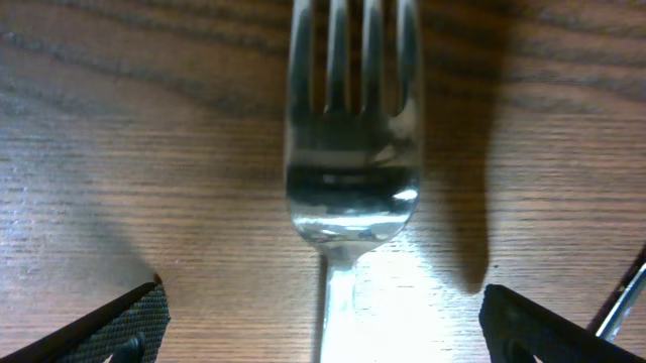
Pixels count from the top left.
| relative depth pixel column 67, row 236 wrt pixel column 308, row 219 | 21 mm. |
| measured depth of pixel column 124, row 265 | 92 mm. |
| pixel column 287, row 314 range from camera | 103 mm. |
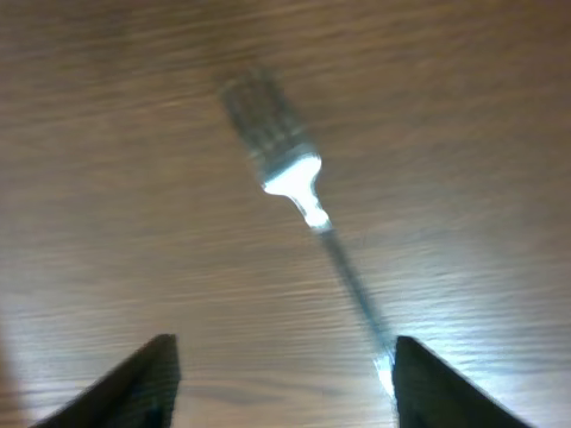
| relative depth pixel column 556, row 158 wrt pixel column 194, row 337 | -32 mm. |
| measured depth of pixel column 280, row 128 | 180 mm. |
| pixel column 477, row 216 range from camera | 188 mm. |
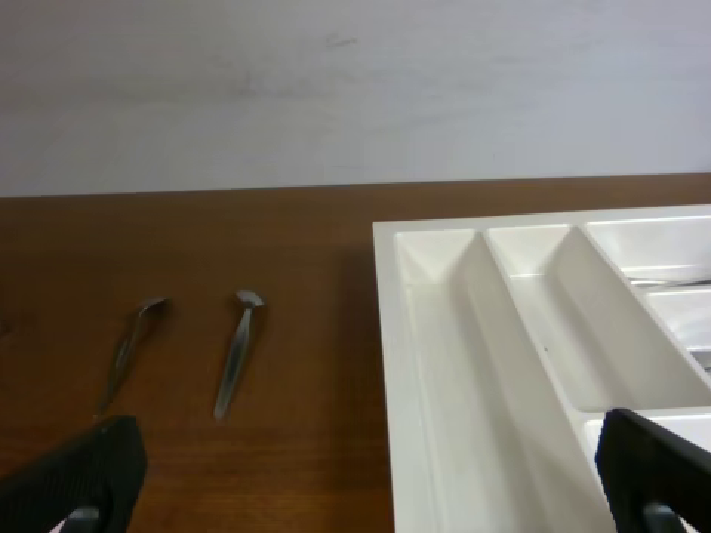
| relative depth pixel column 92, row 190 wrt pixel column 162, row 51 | 87 mm. |
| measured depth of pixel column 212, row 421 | 314 mm. |
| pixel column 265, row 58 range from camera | 559 mm. |
